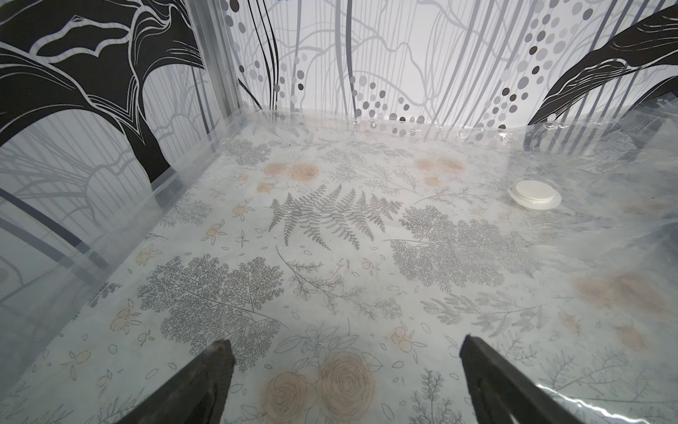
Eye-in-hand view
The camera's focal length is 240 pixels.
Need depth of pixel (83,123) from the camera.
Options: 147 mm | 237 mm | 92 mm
237 mm

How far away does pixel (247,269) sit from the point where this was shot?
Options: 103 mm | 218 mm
218 mm

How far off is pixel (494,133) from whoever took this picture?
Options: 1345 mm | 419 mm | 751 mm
419 mm

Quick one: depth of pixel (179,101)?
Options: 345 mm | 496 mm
345 mm

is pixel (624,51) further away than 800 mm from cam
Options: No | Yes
No

